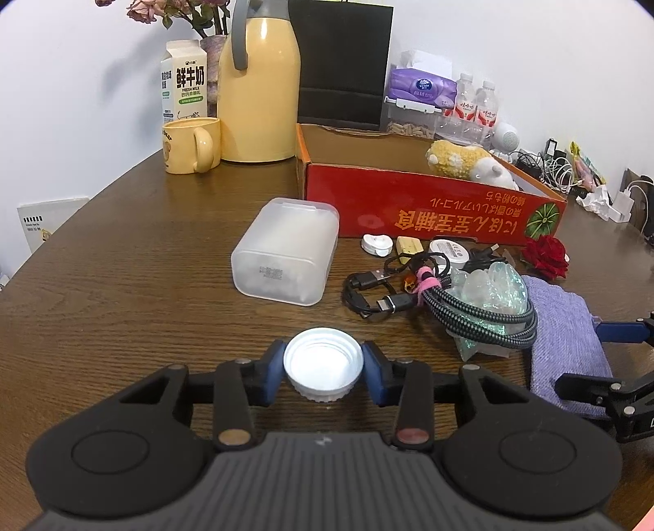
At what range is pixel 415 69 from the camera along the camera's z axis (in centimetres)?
50.2

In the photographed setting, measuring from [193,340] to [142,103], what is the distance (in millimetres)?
731

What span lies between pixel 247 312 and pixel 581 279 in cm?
37.8

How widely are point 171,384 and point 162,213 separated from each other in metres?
0.285

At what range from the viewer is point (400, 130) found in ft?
1.828

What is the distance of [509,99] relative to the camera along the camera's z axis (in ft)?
2.006

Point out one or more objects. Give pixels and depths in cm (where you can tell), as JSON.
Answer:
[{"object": "frosted plastic case", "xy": [286, 249], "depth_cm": 19.3}, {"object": "open red cardboard box", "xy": [429, 213], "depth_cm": 27.7}, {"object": "coiled braided cable", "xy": [478, 311]}, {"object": "yellow thermos", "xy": [260, 90], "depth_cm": 39.7}, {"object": "white bottle cap", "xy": [323, 364], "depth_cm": 14.1}, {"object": "plush toy", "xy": [466, 163], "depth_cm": 37.0}]

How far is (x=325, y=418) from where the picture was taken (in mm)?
144

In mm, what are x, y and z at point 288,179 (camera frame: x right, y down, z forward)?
(-51, -130, 409)

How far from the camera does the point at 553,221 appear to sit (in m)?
0.301

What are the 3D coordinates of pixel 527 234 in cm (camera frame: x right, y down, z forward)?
(24.4, -4.7, 30.9)

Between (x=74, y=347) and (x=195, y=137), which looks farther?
(x=195, y=137)

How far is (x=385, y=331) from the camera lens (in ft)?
0.643

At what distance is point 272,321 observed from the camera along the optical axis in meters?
0.196

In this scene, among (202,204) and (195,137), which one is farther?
(195,137)

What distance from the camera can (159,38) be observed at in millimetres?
488

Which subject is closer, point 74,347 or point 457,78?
point 74,347

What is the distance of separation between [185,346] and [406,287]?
161 mm
